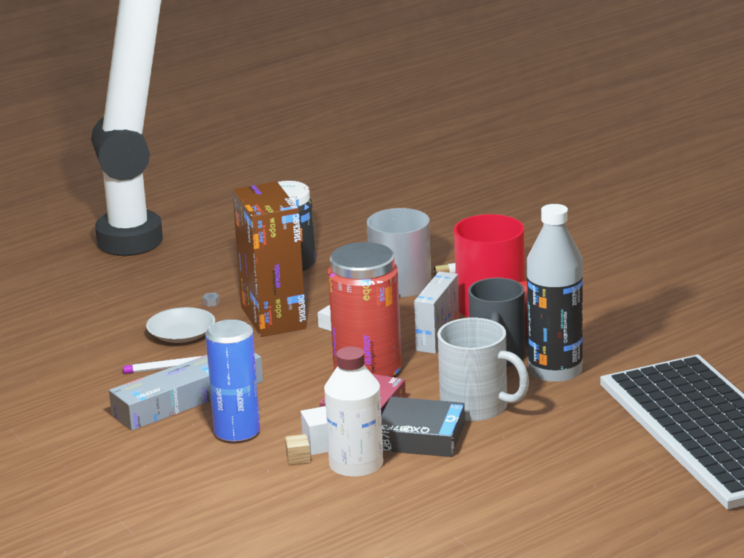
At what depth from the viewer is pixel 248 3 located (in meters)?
3.786

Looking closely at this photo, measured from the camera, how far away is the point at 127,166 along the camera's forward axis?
2762 mm

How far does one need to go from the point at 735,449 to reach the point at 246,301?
2.241 ft

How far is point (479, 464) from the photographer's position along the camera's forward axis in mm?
2279

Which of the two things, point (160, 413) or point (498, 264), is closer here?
point (160, 413)

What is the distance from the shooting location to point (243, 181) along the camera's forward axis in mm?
3032

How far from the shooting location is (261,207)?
8.291 ft

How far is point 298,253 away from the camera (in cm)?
254.6

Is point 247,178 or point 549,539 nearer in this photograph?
point 549,539

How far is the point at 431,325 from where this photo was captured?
8.210 ft

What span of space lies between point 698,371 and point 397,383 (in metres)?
0.354

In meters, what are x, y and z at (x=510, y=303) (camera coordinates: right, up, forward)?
(0.164, -0.029, 2.445)

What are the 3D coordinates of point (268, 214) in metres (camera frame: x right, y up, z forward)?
(-0.126, 0.078, 2.512)

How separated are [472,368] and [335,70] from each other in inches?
47.54

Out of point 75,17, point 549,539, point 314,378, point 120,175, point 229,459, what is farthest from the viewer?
point 75,17

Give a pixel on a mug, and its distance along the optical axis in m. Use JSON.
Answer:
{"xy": [405, 245], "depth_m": 2.633}

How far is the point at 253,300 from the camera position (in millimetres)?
2581

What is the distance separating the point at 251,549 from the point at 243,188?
59.0 centimetres
